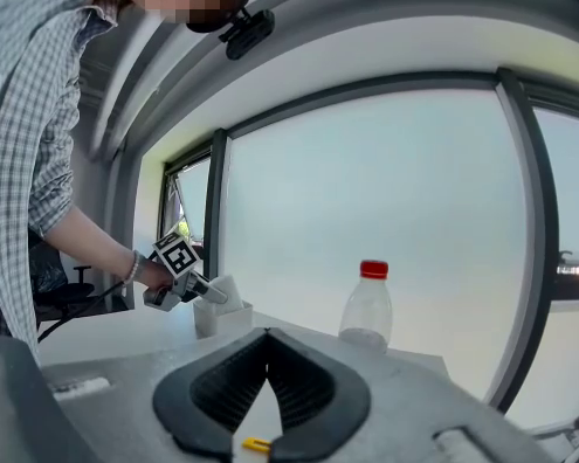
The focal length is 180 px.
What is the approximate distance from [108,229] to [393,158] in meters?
2.577

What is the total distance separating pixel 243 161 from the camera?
1084mm

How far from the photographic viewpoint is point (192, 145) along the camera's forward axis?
1275mm

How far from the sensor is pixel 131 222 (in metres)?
1.303

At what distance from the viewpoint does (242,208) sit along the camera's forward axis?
106.3 centimetres

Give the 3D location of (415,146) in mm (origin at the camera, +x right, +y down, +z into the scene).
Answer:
(560, -369, 664)

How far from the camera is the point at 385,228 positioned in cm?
71.8

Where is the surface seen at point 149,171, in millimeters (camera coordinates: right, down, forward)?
(-1346, -604, 1363)

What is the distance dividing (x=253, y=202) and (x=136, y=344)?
891 mm

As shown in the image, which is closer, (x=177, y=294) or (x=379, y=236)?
(x=177, y=294)

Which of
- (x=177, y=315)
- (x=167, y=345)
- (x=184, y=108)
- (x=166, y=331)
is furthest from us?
(x=184, y=108)

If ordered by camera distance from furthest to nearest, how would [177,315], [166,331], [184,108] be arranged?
1. [184,108]
2. [177,315]
3. [166,331]

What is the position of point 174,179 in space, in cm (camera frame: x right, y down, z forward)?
(-109.8, -51.7, 147.0)

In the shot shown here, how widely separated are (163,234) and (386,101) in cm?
200.0

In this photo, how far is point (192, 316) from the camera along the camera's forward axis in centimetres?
42.9

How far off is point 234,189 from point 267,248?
45.8 centimetres

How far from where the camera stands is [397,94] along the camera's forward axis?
68.9 cm

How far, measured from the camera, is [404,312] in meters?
0.655

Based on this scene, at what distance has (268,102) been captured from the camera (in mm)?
880

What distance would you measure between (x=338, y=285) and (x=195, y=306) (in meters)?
0.616

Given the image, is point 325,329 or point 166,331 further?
point 325,329

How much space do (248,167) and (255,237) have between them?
449mm

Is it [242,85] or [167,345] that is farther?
[242,85]
